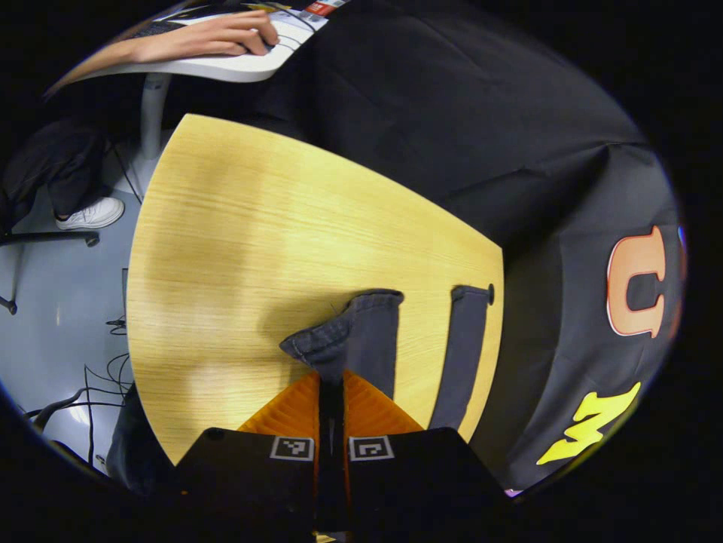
Seen from the camera, point column 175, row 178 lies at a depth of 12.2 centimetres.
Point column 303, row 102 lies at roughly 61.7 centimetres from the camera.
Taking depth into account, point column 303, row 102 and point column 293, row 256 are 78.7 centimetres apart.
The vector from point column 175, row 178 to point column 285, row 406 has a length of 18.0 centimetres.
